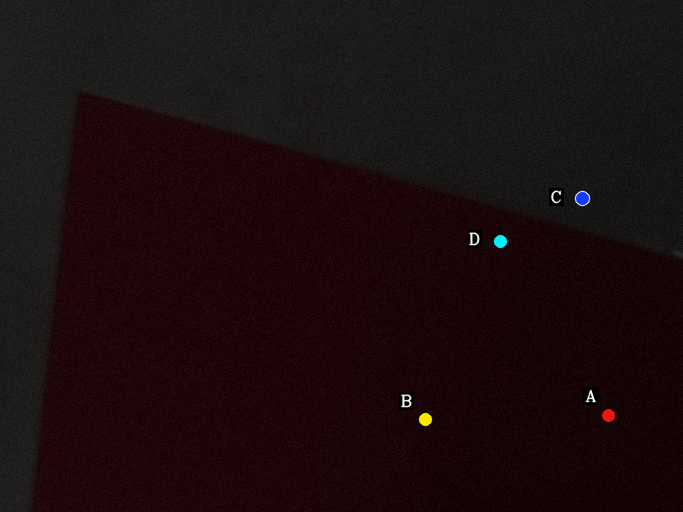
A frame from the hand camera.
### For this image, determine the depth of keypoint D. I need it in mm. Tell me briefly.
The camera is 85 millimeters from keypoint D.

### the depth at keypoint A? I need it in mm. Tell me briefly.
The camera is 81 millimeters from keypoint A.

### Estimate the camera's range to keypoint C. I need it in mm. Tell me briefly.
Its depth is about 81 millimeters.

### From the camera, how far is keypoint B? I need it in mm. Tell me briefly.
It's 91 millimeters away.

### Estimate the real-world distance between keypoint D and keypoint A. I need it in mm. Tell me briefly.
It comes to 21 millimeters.

